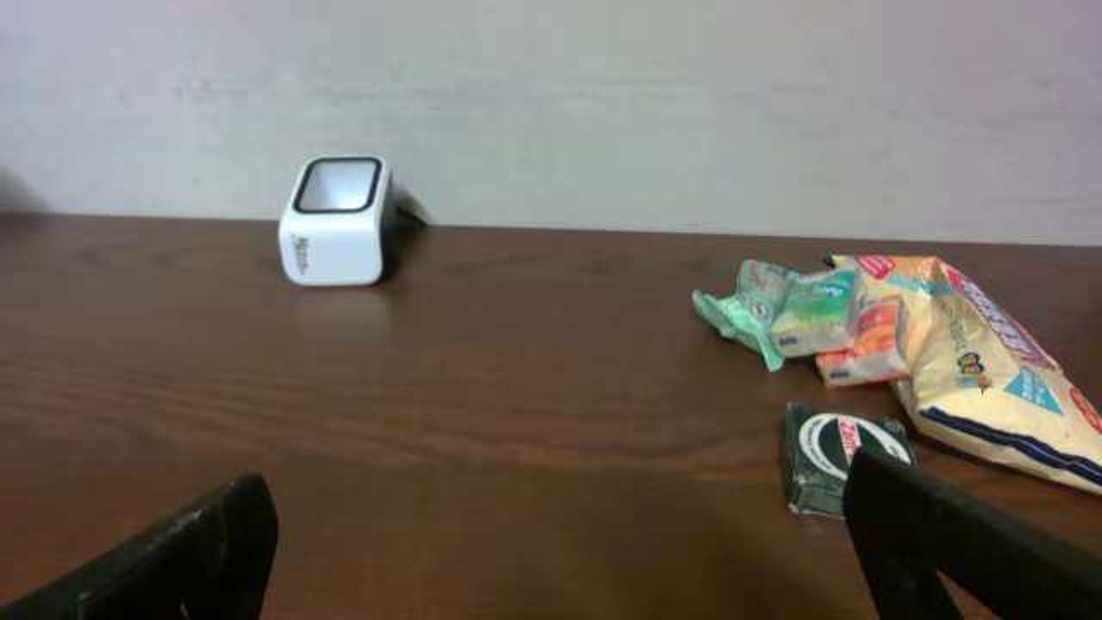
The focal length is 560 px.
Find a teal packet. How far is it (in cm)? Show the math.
Pixel: (741, 316)
Opposite edges: (696, 307), (773, 317)
Apparent span = sqrt((773 - 696)^2 + (317 - 307)^2) = 78 px
Actual span: about 5.7 cm
Depth = focal length * actual span / apparent span = 560 * 5.7 / 78 = 40.9 cm
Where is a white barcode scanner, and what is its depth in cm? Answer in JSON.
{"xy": [338, 214], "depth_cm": 48.3}
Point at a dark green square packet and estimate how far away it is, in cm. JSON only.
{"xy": [823, 433], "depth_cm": 31.6}
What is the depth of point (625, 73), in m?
0.53
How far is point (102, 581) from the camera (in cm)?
6.1
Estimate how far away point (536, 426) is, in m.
0.35
